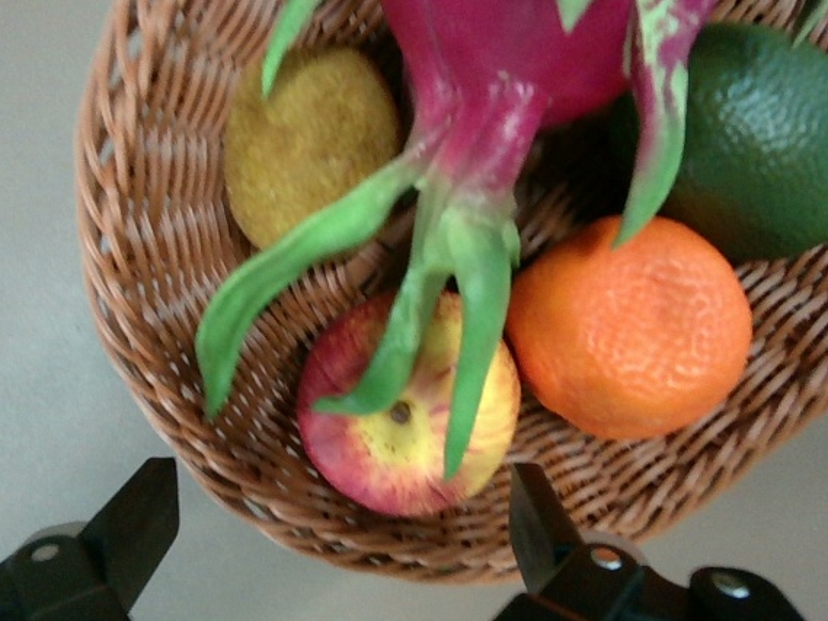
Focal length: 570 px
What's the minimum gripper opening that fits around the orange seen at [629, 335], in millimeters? 67mm
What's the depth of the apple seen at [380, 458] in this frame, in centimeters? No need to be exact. 17cm
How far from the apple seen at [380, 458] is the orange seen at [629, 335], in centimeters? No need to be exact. 8cm
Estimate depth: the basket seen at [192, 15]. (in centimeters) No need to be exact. 16cm
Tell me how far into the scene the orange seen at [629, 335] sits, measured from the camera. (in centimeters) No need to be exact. 16cm
